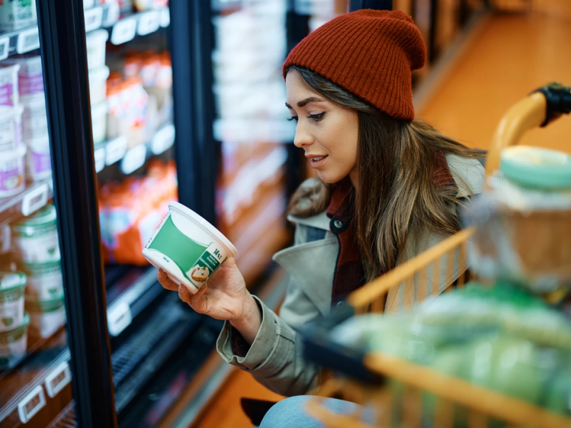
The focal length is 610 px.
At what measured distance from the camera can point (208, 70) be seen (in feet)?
7.39

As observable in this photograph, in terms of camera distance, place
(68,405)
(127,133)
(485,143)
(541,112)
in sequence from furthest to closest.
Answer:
(485,143)
(127,133)
(68,405)
(541,112)

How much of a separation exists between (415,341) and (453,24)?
6665 mm

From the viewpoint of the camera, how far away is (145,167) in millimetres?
2640

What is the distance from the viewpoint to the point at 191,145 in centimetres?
231

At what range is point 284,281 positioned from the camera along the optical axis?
10.0ft

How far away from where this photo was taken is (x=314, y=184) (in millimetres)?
1674

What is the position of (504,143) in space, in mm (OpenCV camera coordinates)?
(361, -116, 1003)

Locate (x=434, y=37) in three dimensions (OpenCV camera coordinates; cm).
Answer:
(137, -162, 561)

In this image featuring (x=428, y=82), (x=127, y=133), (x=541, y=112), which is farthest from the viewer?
(x=428, y=82)

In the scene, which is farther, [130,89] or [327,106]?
[130,89]

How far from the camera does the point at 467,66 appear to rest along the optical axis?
6.03 meters

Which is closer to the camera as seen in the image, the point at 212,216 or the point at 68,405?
the point at 68,405

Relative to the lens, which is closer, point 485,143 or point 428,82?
point 485,143

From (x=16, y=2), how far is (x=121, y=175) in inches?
46.5

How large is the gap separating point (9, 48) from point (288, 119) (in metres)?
0.65

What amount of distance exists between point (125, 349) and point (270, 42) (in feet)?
5.71

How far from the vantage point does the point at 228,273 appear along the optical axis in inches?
51.9

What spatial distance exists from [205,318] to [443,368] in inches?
81.6

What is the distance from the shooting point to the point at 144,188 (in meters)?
2.55

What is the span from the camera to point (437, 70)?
18.3 ft

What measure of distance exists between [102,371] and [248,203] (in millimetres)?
1741

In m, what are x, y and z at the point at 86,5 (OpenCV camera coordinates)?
(-0.55, -0.58, 1.71)
